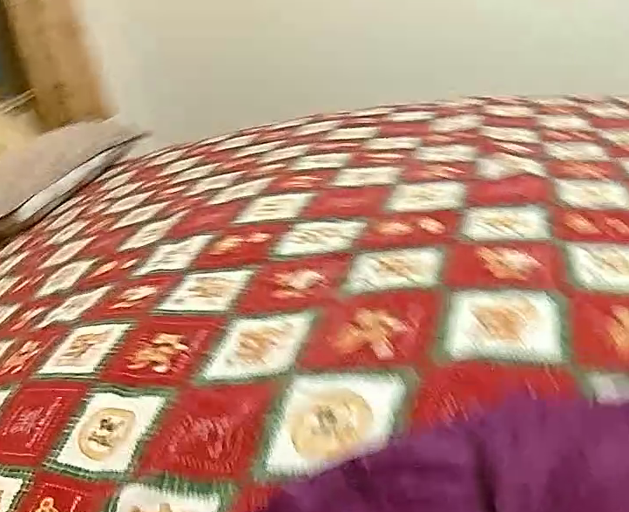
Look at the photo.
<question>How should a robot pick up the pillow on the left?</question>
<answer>Grip it firmly by an edge or corner and lift it slowly, since it is soft and will sag.</answer>
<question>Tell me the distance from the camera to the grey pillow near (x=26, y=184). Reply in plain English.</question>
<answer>From the lens, the grey pillow near (x=26, y=184) is about 113.9 centimeters away.</answer>
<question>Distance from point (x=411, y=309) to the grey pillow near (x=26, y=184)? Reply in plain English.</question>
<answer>From the grey pillow near (x=26, y=184) to point (x=411, y=309) it is 108.2 centimeters.</answer>
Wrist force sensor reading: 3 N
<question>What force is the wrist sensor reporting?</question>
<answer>The wrist sensor is reporting a force of 3 N.</answer>
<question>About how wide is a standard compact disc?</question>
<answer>A standard compact disc is about 12 centimetres across.</answer>
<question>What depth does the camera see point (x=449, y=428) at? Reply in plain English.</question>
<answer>Point (x=449, y=428) appears at a camera distance of 26.2 centimeters.</answer>
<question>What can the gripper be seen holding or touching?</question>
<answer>nothing, no gripper is visible</answer>
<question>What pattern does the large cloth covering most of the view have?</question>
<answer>red and white checks with small pictures</answer>
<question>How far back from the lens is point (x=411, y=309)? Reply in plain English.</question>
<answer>The scene depth at point (x=411, y=309) is 40.8 centimeters.</answer>
